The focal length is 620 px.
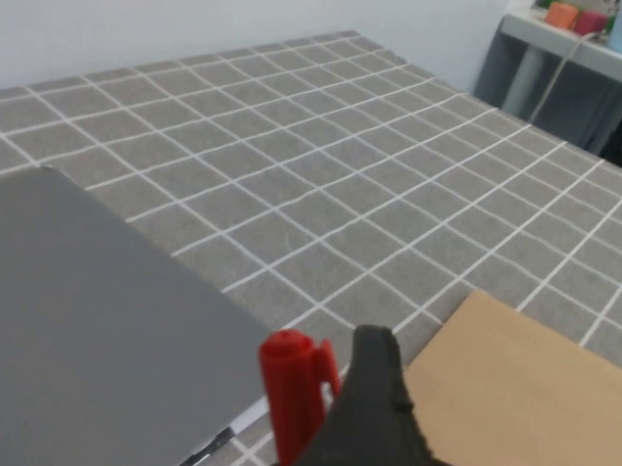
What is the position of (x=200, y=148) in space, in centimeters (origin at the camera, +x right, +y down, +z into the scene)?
(-8.0, -6.1, 44.8)

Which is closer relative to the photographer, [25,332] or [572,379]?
[25,332]

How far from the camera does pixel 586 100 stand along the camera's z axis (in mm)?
1231

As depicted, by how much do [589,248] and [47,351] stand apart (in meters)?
0.368

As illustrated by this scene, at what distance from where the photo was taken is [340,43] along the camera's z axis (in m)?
0.702

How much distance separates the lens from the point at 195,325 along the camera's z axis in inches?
11.89

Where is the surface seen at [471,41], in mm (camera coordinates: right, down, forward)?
(261, -312, 1021)

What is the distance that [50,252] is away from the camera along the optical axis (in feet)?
1.060

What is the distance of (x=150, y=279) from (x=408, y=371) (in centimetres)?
14.0

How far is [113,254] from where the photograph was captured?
33.2cm

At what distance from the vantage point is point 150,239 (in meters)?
0.352

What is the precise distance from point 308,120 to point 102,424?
33.9 cm

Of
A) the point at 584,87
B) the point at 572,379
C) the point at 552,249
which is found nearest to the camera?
the point at 572,379

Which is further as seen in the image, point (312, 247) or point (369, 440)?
point (312, 247)

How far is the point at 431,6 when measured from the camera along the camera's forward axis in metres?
0.869

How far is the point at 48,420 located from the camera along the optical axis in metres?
0.244

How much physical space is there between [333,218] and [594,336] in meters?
0.174
